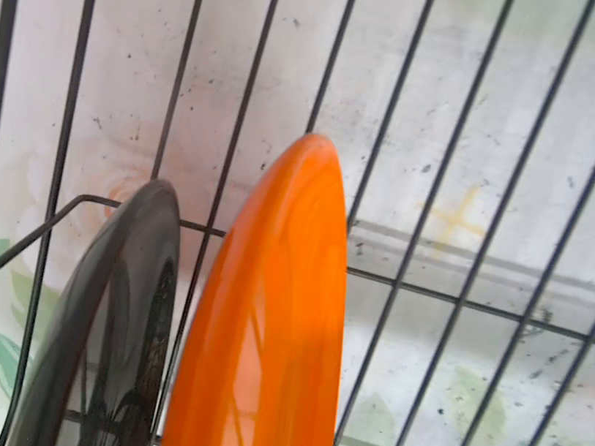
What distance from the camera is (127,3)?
0.188m

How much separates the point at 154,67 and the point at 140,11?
2.1cm

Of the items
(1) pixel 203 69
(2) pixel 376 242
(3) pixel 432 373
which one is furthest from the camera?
(3) pixel 432 373

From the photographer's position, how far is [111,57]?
192 mm

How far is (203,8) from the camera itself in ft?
0.632

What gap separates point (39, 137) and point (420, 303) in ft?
0.597

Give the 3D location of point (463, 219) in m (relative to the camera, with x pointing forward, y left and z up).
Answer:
(0.232, -0.065, 0.001)

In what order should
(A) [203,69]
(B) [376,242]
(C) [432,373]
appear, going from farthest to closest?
(C) [432,373]
(B) [376,242]
(A) [203,69]

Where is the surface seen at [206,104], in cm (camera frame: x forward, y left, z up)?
(20.3, 3.9, 4.6)

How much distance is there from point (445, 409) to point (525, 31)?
0.510 feet

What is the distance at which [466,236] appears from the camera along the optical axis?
0.234 metres

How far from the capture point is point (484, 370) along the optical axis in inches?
10.04

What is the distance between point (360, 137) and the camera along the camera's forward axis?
21.6 cm

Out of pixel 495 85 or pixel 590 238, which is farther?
pixel 590 238

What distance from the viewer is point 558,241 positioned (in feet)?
0.789

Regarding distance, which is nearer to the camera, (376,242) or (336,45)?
(336,45)

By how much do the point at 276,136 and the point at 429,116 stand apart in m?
0.060

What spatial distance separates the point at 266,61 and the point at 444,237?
0.337 feet

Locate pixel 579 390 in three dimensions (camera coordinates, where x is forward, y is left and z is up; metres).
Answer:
(0.265, -0.120, -0.071)

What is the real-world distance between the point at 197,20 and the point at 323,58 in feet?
0.171

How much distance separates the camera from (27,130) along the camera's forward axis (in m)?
0.194

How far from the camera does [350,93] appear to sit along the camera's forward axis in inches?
8.27
